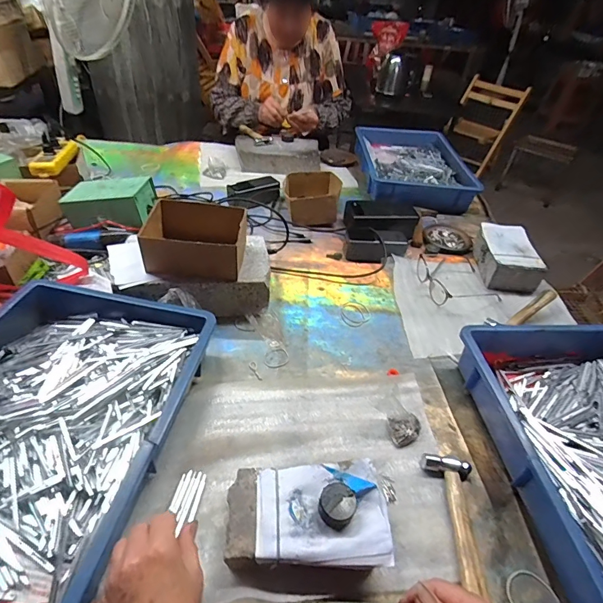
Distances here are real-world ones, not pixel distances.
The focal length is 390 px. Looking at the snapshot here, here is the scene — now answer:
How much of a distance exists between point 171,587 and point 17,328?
439 millimetres

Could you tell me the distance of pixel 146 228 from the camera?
0.607 metres

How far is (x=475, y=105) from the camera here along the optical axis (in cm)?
219.2

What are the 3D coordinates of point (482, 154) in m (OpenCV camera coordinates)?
(0.974, -0.790, 2.104)

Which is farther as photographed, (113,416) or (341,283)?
(341,283)

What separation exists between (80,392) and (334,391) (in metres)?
0.334

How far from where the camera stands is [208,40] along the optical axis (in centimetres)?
233.2

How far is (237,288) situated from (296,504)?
338 mm

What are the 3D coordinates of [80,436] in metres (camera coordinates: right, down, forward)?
(-0.258, 0.158, 0.457)

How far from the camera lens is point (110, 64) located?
1497 mm

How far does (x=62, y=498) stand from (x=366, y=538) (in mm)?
323

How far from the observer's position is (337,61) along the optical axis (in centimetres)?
122.7

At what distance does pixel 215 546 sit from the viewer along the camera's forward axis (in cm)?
41.3

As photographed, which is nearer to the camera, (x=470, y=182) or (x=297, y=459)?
(x=297, y=459)

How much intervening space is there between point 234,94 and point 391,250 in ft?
2.669

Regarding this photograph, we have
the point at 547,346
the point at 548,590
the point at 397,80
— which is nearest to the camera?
the point at 548,590

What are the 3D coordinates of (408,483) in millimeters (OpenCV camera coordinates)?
(133, 226, 485)

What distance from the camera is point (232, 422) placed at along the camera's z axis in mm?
506

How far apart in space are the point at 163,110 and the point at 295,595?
1.767 metres

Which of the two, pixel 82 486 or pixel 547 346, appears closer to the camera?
pixel 82 486

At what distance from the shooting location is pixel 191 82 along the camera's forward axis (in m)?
1.669

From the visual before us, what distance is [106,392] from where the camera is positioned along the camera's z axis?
19.42 inches

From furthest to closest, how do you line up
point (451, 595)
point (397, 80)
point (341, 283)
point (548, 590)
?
point (397, 80), point (341, 283), point (548, 590), point (451, 595)
